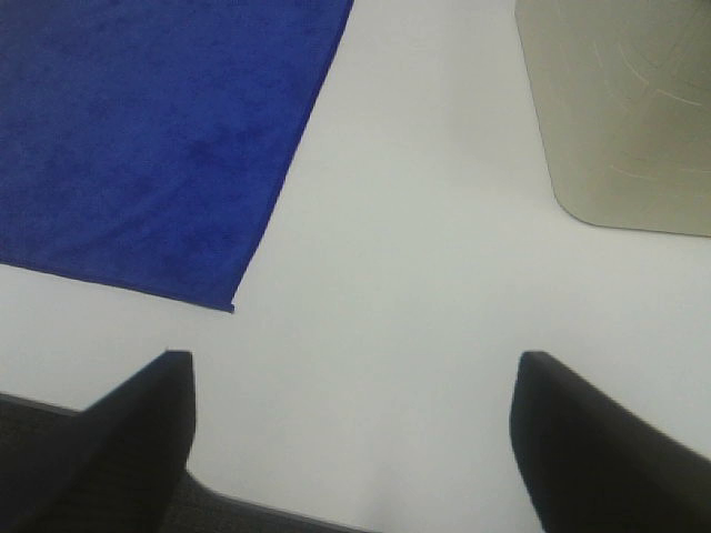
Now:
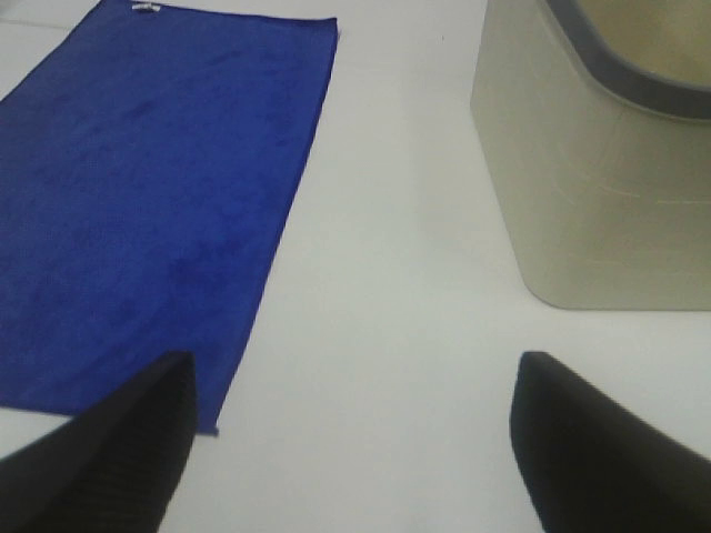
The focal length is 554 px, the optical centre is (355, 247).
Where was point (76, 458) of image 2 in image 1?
on the gripper
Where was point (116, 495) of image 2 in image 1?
on the gripper
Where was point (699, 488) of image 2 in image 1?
on the gripper
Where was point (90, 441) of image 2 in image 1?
on the gripper
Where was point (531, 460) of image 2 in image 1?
on the gripper
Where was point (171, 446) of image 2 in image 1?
on the gripper
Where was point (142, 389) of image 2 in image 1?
on the gripper
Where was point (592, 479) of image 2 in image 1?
on the gripper
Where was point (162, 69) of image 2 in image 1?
out of view
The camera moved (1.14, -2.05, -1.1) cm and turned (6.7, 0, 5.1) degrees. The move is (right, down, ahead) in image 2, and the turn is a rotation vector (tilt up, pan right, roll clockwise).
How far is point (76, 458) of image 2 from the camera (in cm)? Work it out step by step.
Same point in image 1: it moves with the camera, so can't triangulate
Depth ≈ 7.8 cm
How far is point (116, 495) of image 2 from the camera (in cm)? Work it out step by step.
Same point in image 1: it moves with the camera, so can't triangulate
Depth ≈ 8.4 cm
